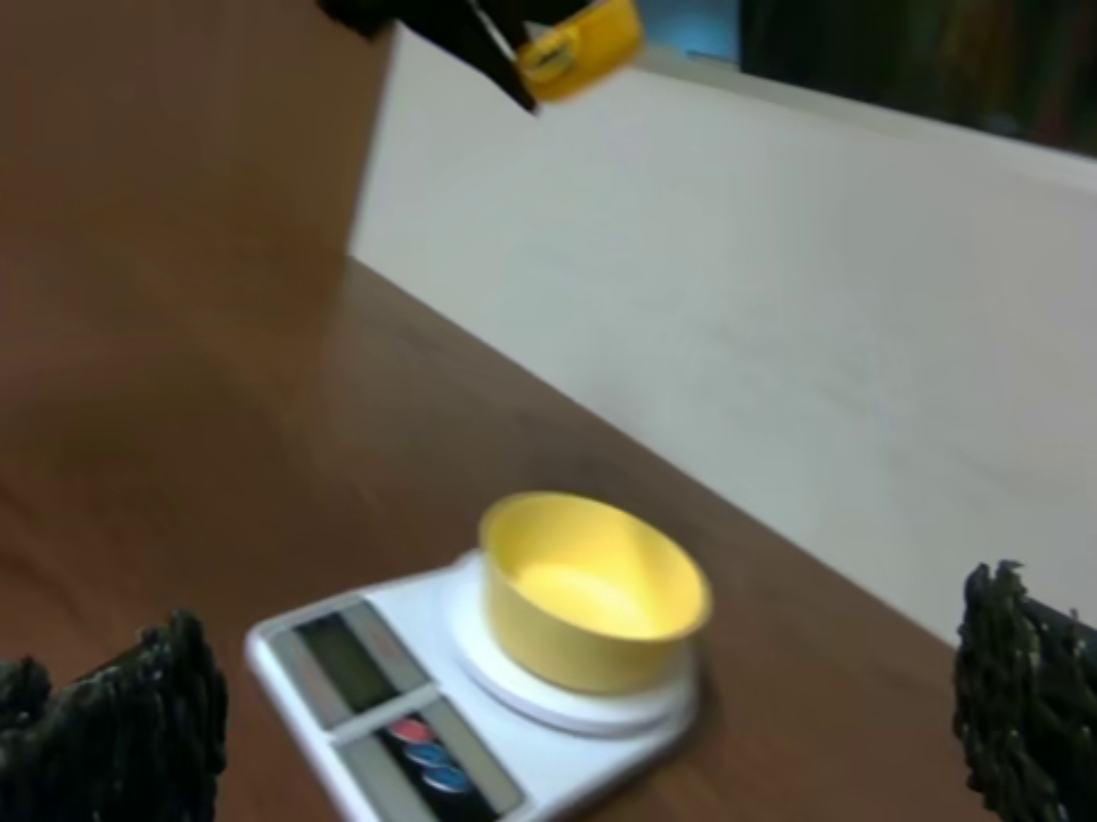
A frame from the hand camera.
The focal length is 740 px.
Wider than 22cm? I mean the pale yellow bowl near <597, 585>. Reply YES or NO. NO.
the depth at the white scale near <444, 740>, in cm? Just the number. 32.2
